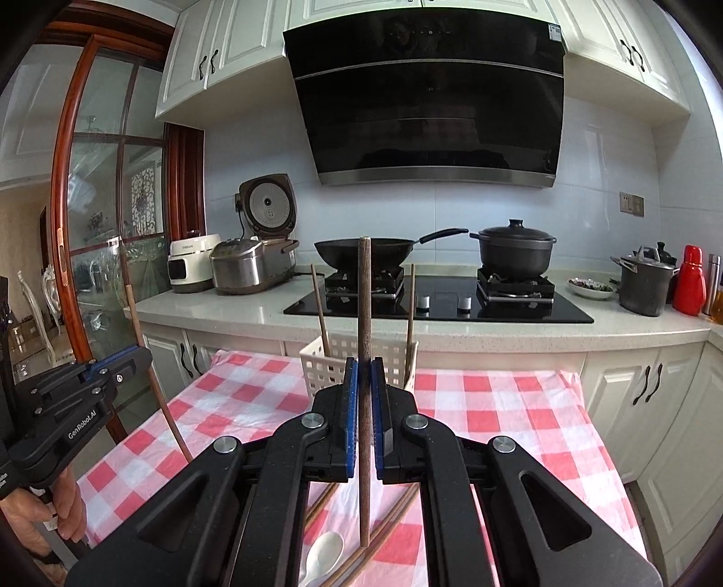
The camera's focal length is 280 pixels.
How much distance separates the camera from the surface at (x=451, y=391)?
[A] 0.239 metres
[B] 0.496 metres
B
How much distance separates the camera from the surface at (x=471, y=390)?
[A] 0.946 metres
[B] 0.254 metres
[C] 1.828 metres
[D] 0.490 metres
D
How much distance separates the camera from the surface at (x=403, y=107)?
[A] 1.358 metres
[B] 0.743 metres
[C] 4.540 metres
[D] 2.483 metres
B
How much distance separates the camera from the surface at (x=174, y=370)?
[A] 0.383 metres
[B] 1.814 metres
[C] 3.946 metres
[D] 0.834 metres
D
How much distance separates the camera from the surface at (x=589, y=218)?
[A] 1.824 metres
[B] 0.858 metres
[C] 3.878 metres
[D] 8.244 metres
B
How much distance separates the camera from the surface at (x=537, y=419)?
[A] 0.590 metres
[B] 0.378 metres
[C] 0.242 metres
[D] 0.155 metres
B
